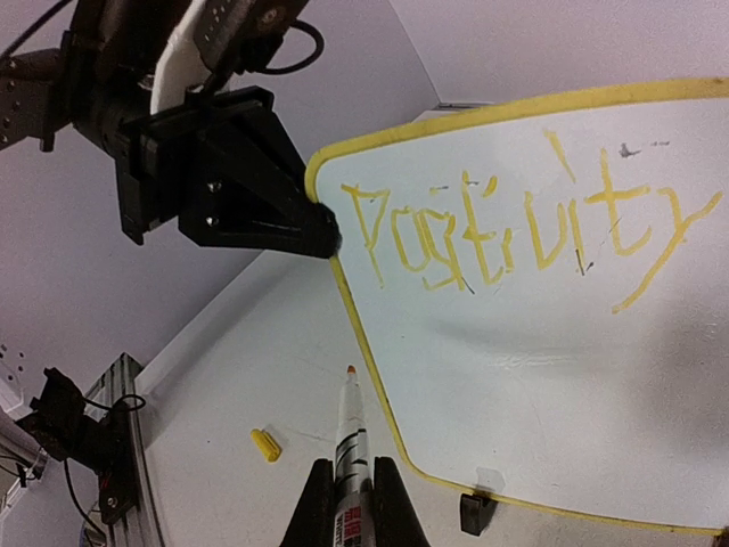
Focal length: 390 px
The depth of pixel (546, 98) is 10.1 centimeters.
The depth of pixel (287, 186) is 17.2 centimeters.
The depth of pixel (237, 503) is 30.9 centimeters.
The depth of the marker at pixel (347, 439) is 10.7 centimeters.
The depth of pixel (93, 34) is 17.0 centimeters.
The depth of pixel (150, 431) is 44.5 centimeters.
